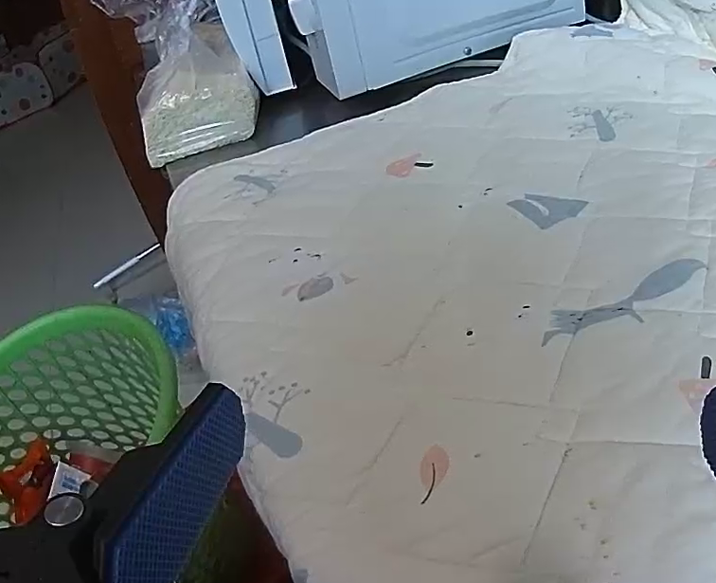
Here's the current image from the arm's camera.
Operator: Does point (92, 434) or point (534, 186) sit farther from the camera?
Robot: Point (92, 434)
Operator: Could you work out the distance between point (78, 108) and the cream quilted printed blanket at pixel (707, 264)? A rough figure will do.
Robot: 3792 mm
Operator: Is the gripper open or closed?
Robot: It is open.
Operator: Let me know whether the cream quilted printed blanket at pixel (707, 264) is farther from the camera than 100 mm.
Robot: Yep
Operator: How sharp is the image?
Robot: The image is somewhat soft, with fine details looking smeared.
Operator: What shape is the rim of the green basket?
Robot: The rim of the green basket is round.
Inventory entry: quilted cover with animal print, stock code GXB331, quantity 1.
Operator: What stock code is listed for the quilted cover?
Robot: The stock code listed for the quilted cover is GXB331.
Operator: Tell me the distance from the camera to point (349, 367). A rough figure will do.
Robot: 296 mm
